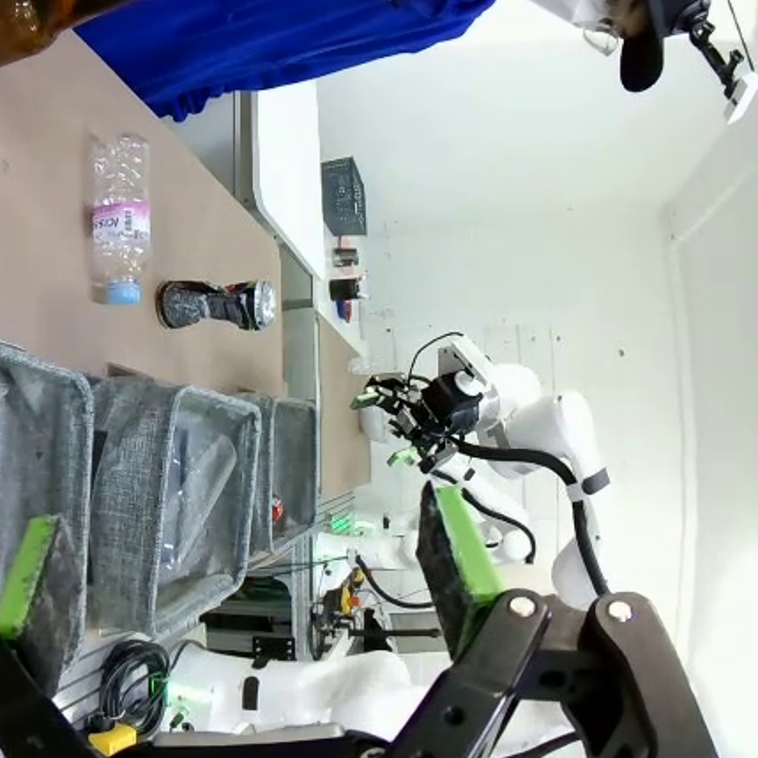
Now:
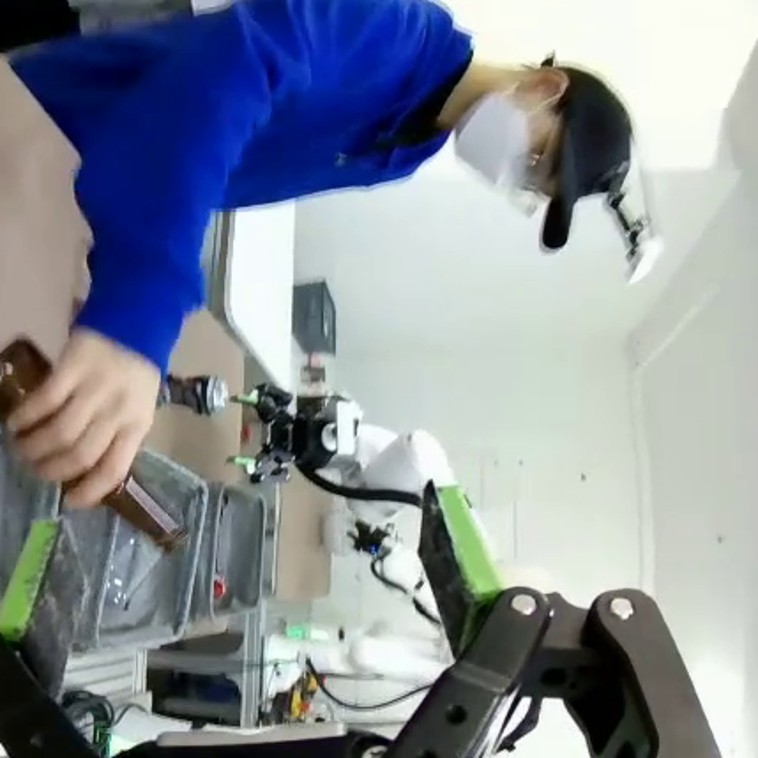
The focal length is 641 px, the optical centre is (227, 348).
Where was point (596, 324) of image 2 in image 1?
[631, 195]
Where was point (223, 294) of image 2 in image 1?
[251, 180]
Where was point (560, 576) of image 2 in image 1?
[602, 457]
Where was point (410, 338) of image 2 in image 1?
[439, 212]
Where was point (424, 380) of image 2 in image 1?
[455, 255]
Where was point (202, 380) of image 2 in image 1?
[246, 289]
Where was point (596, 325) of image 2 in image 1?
[631, 197]
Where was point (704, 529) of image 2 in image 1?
[748, 413]
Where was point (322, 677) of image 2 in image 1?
[370, 571]
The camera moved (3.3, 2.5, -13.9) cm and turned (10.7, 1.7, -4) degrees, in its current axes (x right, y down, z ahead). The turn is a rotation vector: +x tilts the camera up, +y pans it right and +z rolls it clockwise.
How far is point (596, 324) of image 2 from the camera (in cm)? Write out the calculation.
In image 1: (631, 195)
Lens distortion: too large to triangulate
Depth ≈ 308.0 cm
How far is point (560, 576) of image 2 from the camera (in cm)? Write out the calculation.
In image 1: (602, 457)
Lens distortion: too large to triangulate
Depth ≈ 307.9 cm
